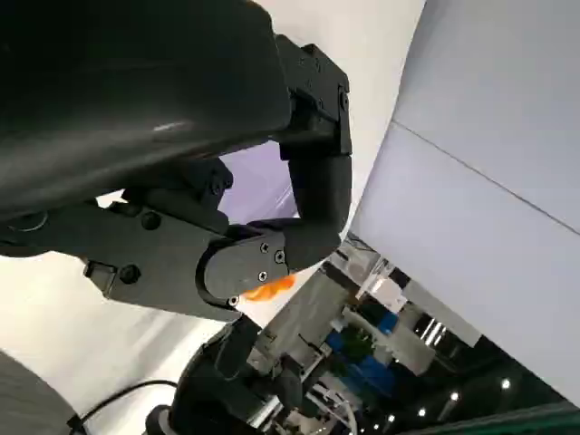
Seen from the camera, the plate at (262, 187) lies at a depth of 0.347m.
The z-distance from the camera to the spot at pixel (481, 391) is 3.246m.
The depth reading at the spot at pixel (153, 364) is 0.377m.
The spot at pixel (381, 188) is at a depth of 0.791m.
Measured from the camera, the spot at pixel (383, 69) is 0.464m away.
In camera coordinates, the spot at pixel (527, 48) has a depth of 0.427m.
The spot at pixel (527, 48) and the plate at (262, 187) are 0.369m apart.
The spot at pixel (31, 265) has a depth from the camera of 0.188m.
